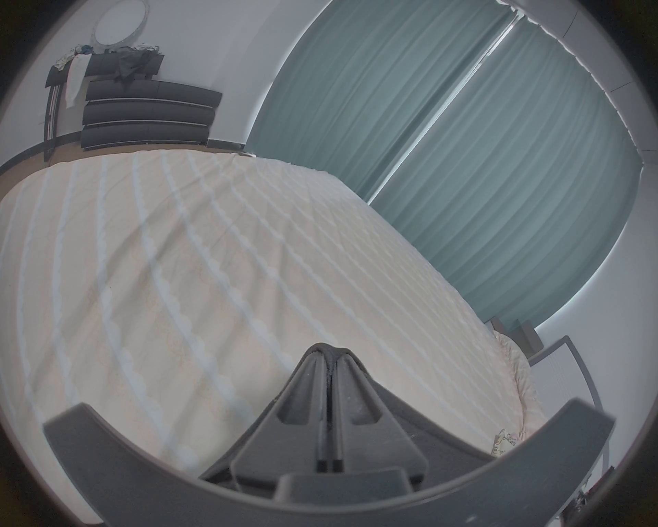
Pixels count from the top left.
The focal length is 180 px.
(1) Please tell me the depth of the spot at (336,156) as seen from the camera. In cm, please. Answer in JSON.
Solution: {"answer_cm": 132.3}
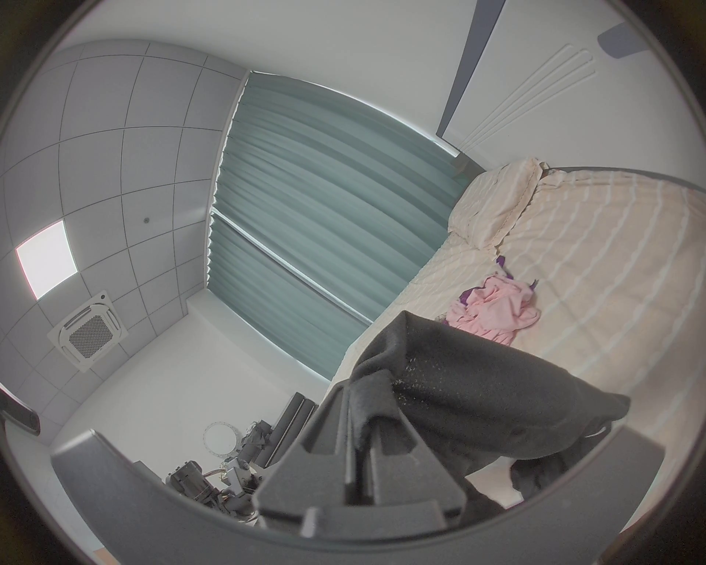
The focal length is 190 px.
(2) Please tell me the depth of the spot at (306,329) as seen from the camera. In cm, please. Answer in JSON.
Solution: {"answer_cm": 256.3}
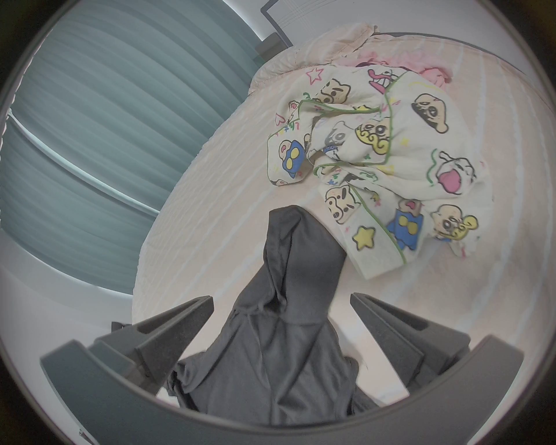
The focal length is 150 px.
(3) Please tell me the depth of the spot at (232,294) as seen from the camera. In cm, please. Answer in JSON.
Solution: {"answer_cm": 21.8}
